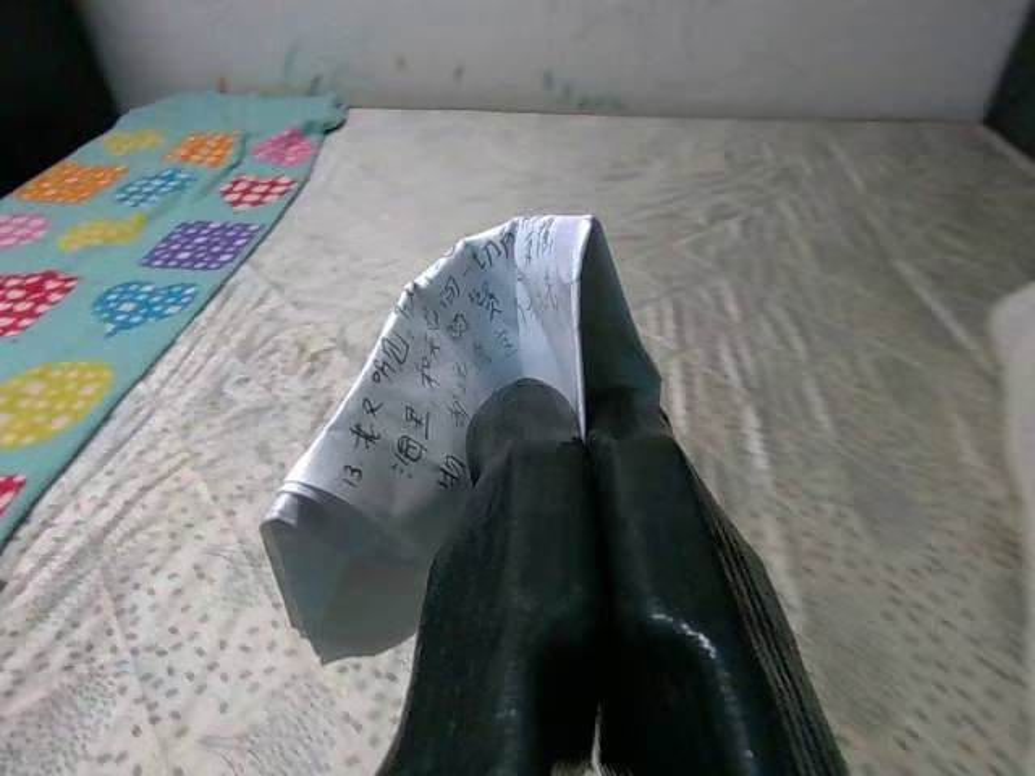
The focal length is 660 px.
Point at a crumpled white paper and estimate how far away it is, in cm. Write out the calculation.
Location: (445, 437)
Edge pixels: (288, 610), (588, 237)
Size in the image = sqrt((588 - 288)^2 + (610 - 237)^2) = 479 px
Actual size: about 7.1 cm
Depth = focal length * actual size / size in the image = 660 * 7.1 / 479 = 9.8 cm
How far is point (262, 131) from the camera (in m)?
1.237
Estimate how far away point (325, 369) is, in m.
0.725
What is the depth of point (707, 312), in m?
0.792
